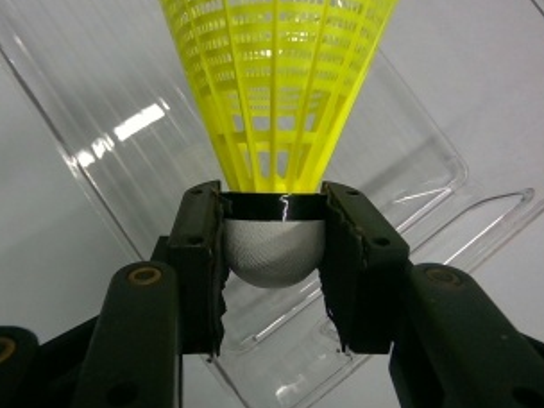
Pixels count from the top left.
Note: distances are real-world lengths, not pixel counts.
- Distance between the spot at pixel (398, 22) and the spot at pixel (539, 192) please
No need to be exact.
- Between the spot at pixel (398, 22) and the spot at pixel (539, 192), the distance is 0.12 meters.
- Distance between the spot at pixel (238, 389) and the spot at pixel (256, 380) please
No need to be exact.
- Between the spot at pixel (238, 389) and the spot at pixel (256, 380), the distance is 0.01 meters.
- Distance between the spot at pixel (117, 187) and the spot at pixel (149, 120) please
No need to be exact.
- Between the spot at pixel (117, 187) and the spot at pixel (149, 120), the distance is 0.04 meters.
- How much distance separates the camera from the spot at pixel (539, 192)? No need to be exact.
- In camera coordinates, the spot at pixel (539, 192) has a depth of 0.22 meters.
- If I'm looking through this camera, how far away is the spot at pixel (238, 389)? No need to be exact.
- The spot at pixel (238, 389) appears at a camera distance of 0.17 meters.
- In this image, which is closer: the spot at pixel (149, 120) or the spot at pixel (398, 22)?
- Comparing the spot at pixel (149, 120) with the spot at pixel (398, 22), the nearer to the camera is the spot at pixel (149, 120).
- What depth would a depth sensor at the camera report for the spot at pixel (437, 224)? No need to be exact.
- The spot at pixel (437, 224) has a depth from the camera of 0.21 meters.
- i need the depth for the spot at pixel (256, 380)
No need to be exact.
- The spot at pixel (256, 380) is at a depth of 0.18 meters.
